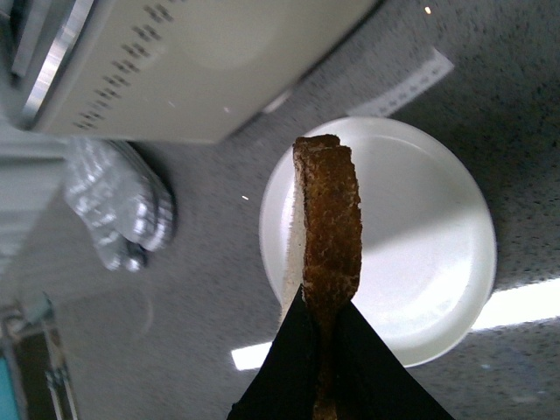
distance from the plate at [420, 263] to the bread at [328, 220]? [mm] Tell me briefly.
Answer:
Around 184 millimetres.
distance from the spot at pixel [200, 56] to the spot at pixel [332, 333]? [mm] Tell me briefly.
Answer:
Around 189 millimetres.
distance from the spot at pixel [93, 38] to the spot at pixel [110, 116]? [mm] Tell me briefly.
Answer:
Around 73 millimetres.
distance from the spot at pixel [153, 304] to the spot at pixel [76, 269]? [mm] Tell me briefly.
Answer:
Around 288 millimetres.
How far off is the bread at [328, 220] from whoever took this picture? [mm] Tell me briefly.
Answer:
The bread at [328, 220] sits about 83 millimetres away.
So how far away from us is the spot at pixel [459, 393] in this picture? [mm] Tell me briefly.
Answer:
Close to 236 millimetres.
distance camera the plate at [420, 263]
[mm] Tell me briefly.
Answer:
242 millimetres from the camera.
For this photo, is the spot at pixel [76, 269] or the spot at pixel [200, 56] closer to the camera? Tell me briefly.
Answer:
The spot at pixel [200, 56], it seems.
